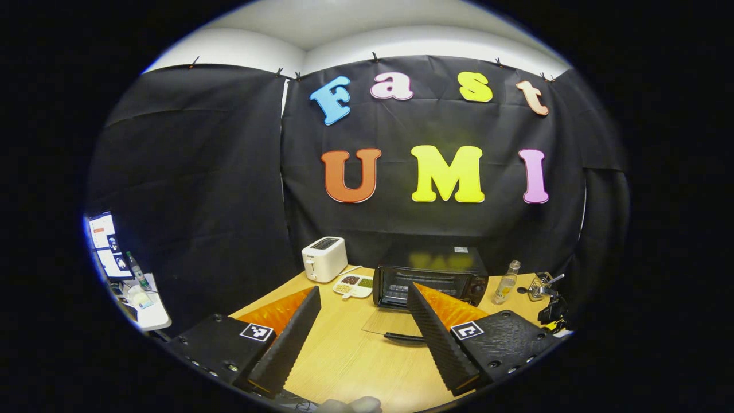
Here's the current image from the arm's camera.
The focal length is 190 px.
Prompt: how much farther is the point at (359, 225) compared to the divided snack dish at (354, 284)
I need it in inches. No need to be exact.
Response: 9 inches

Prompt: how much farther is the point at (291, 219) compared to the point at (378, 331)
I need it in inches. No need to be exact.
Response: 21 inches

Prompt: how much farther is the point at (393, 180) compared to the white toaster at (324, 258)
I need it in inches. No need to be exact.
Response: 7 inches

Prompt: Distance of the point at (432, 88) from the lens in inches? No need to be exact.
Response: 27 inches

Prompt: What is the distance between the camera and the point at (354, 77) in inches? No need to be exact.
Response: 30 inches

